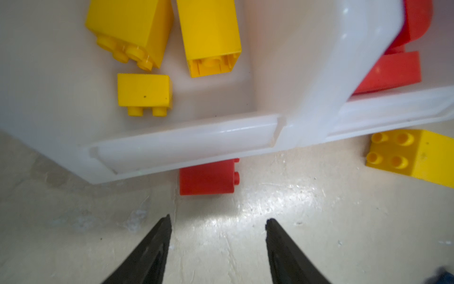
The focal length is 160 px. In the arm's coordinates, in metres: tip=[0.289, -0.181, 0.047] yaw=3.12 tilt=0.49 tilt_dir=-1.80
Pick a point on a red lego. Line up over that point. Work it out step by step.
Red lego: at (213, 178)
Spot straight below the gripper: (217, 207)
Error right in the picture ~ -0.004 m
Error up in the picture ~ 0.025 m
Picture right, in the arm's axes = (cos(yaw), sin(yaw)) = (cos(3.12), sin(3.12)) = (-1.000, 0.022)
Picture up, in the arm's axes = (-sin(yaw), cos(yaw)) = (-0.022, -1.000)
Move = error right * picture right + error up * picture up = -0.004 * (-1.000, 0.022) + 0.025 * (-0.022, -1.000) = (0.003, -0.025) m
New position = tip + move = (0.289, -0.181) + (0.003, -0.025) = (0.292, -0.206) m
Length of the move = sqrt(0.003**2 + (-0.025)**2) = 0.025 m
Lined up before the move (within 0.02 m)? 0.025 >= 0.02, so no
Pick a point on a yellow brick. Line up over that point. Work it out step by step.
Yellow brick: at (131, 25)
Spot straight below the gripper: (217, 207)
Error right in the picture ~ -0.047 m
Error up in the picture ~ 0.106 m
Picture right, in the arm's axes = (cos(yaw), sin(yaw)) = (cos(3.12), sin(3.12)) = (-1.000, 0.022)
Picture up, in the arm's axes = (-sin(yaw), cos(yaw)) = (-0.022, -1.000)
Move = error right * picture right + error up * picture up = -0.047 * (-1.000, 0.022) + 0.106 * (-0.022, -1.000) = (0.045, -0.107) m
New position = tip + move = (0.289, -0.181) + (0.045, -0.107) = (0.334, -0.288) m
Length of the move = sqrt(0.045**2 + (-0.107)**2) = 0.116 m
Lined up before the move (within 0.02 m)? 0.116 >= 0.02, so no
